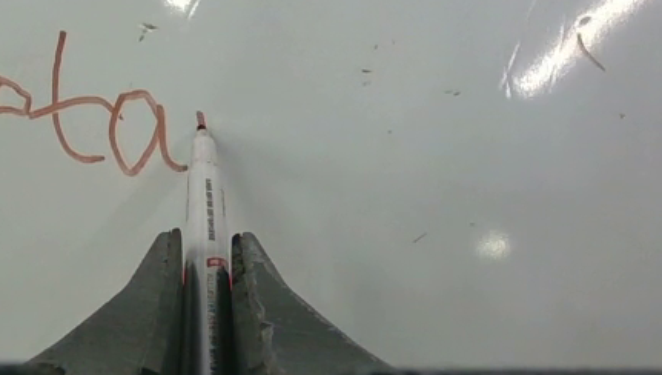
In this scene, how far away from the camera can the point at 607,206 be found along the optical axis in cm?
21.8

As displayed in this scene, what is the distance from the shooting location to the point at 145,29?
211mm

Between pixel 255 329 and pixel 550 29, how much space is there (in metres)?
0.149

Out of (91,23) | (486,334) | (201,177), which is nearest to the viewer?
(201,177)

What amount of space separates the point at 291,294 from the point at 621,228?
0.484ft

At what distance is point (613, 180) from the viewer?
21.6 centimetres

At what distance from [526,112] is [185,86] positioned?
0.350ft

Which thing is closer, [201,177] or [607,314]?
[201,177]

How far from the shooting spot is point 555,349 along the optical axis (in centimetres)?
23.4

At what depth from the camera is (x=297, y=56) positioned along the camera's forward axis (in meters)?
0.211

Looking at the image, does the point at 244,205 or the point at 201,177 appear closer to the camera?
the point at 201,177

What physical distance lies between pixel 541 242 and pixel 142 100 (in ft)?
0.450

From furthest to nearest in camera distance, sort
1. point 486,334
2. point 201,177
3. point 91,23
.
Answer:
point 486,334
point 91,23
point 201,177

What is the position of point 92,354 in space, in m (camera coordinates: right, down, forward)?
(-0.029, 0.020, 0.077)

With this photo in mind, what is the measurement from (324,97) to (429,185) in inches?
1.72

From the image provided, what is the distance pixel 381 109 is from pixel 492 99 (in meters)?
0.033

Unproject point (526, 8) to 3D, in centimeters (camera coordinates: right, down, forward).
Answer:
(5.5, -5.2, 20.2)

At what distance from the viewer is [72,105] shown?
0.221 meters

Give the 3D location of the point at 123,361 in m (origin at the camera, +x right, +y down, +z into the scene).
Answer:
(-0.024, 0.021, 0.076)

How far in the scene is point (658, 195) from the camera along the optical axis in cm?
21.6

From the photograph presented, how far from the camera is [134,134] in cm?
22.3

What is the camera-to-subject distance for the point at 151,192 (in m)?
0.230
